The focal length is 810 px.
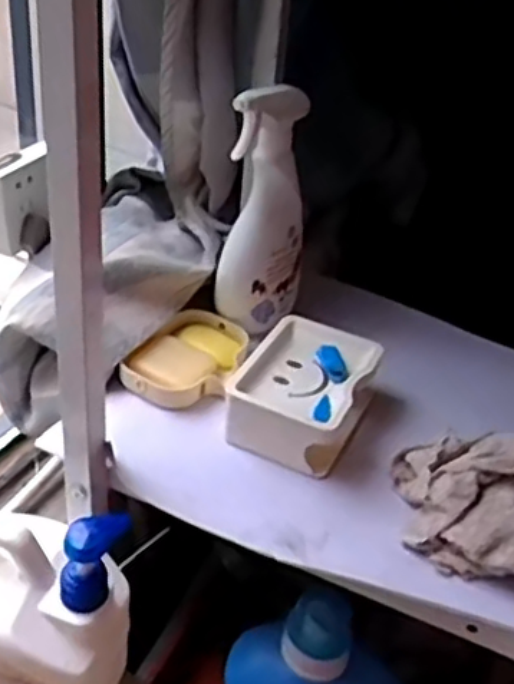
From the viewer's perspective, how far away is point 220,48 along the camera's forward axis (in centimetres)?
72.7

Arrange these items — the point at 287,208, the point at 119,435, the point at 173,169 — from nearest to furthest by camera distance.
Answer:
1. the point at 119,435
2. the point at 287,208
3. the point at 173,169

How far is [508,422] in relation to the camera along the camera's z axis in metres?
0.883

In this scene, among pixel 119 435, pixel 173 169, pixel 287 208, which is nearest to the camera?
pixel 119 435

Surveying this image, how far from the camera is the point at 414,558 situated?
621 mm

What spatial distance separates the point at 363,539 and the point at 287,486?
75 mm

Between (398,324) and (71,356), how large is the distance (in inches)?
16.58

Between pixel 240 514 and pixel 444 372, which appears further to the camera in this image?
pixel 444 372

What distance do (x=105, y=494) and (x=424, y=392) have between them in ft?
1.307

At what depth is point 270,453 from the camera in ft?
2.264

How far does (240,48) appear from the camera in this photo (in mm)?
738

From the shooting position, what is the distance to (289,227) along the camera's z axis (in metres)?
0.791

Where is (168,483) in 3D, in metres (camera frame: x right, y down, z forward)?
(-0.071, 0.113, 0.660)

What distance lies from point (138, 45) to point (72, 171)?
0.372m

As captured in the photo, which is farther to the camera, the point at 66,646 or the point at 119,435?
the point at 119,435

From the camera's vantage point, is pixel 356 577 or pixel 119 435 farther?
pixel 119 435

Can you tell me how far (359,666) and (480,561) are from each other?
0.236 metres

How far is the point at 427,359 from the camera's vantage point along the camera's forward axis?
0.904m

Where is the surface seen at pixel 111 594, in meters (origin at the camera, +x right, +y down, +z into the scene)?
(-0.116, 0.199, 0.654)

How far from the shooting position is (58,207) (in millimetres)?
522

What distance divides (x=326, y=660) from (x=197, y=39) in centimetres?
56.2

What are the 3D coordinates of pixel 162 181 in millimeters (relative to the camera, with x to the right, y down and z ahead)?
(-106, -181, 905)

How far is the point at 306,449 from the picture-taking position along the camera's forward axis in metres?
0.673
